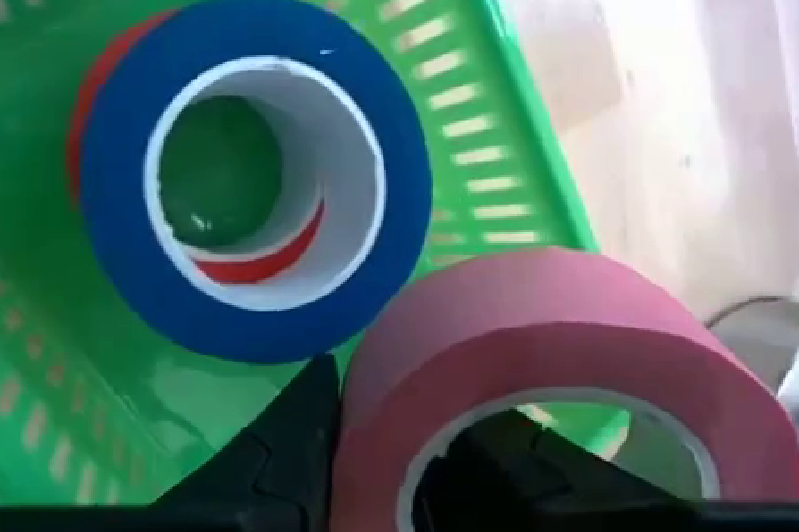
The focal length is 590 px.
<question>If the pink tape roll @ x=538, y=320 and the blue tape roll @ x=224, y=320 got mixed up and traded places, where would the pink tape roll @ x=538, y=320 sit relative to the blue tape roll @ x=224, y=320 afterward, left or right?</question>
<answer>Left</answer>
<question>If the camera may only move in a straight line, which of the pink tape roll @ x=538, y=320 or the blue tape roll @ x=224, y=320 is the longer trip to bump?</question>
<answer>The blue tape roll</answer>
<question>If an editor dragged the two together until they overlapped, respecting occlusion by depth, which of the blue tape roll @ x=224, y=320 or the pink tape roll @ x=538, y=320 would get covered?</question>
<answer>The blue tape roll</answer>
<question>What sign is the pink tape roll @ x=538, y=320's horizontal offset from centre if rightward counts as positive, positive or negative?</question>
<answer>Positive</answer>
